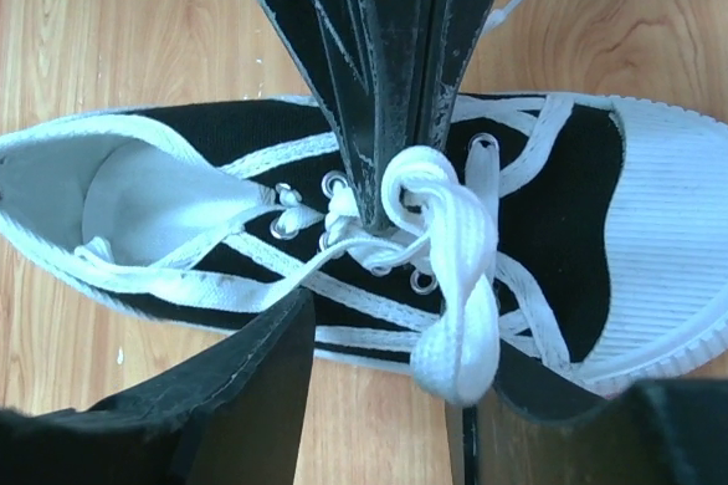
Distance from the claw tips to the shoe at (600, 200) is estimated at 0.071 meters.
